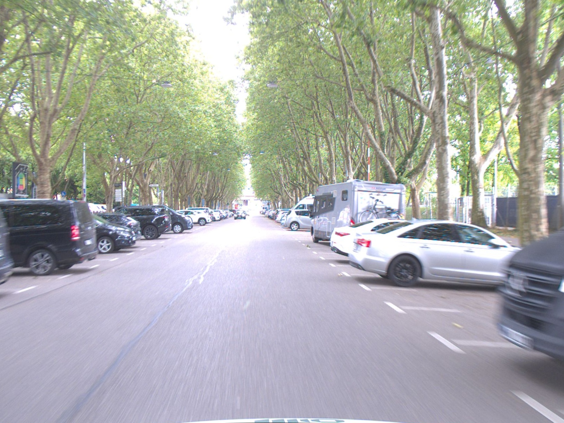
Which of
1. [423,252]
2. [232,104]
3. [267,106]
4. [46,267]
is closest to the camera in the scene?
[423,252]

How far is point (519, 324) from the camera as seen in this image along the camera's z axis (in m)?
5.59

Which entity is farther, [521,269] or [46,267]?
[46,267]

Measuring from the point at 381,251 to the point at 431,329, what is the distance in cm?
479

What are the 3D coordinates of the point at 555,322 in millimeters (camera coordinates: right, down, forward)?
(2397, 921, 5045)

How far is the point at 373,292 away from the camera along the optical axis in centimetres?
1116

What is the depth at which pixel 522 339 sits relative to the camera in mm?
5436

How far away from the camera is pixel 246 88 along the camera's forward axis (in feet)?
184

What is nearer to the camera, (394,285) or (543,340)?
(543,340)

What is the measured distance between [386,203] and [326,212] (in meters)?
4.11

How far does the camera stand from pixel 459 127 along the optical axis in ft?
213

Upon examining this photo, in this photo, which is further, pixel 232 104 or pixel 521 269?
pixel 232 104

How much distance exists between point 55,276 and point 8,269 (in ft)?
13.6

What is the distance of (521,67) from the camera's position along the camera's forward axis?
1574cm

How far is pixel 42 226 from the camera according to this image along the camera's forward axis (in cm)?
1445

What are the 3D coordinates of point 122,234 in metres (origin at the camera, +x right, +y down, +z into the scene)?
(-6.23, 0.87, 22.15)

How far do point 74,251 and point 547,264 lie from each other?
12068 millimetres

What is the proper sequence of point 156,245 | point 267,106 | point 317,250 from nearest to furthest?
point 317,250
point 156,245
point 267,106

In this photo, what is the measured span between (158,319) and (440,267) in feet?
22.2

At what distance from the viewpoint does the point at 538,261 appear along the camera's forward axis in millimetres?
5380

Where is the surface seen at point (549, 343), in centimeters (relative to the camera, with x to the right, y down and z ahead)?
(238, 112, 511)

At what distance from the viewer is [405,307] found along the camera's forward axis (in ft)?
30.7

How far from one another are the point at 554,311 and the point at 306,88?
3883cm
